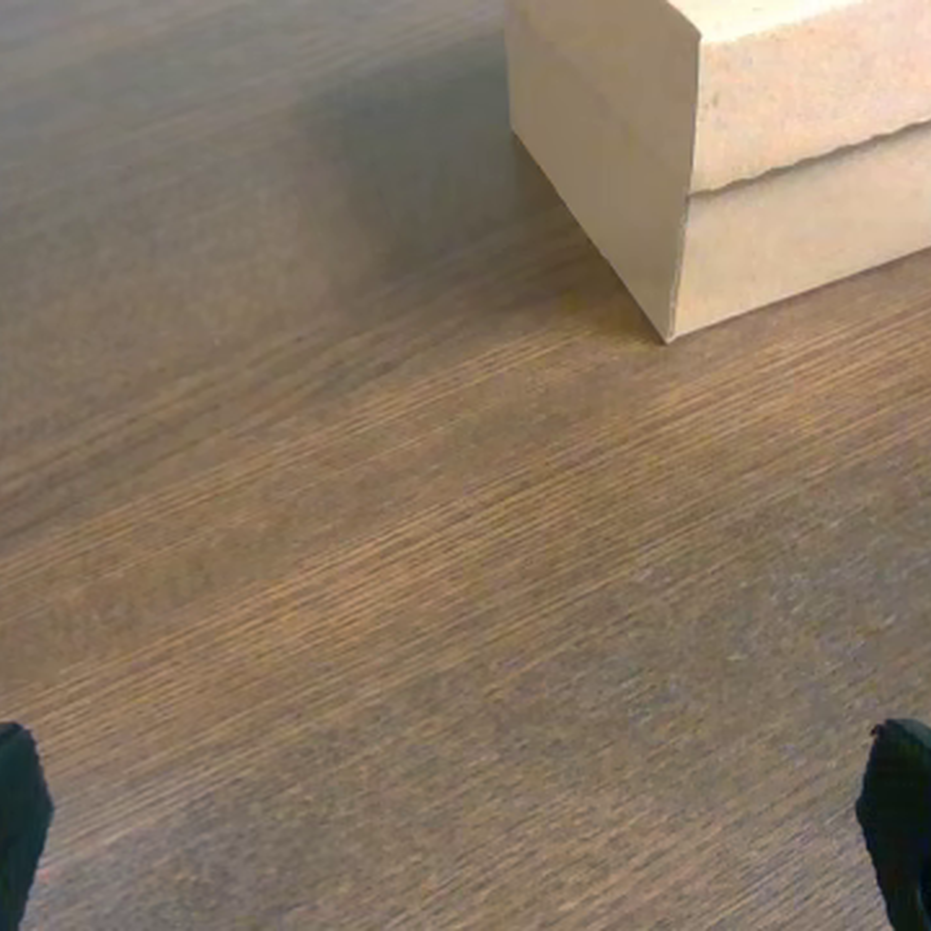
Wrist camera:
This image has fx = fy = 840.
[INFO] the box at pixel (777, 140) lateral position vs fingertips: 7.9 centimetres to the right.
[INFO] the box vert. offset from the gripper axis, wrist cam: 5.3 centimetres up.
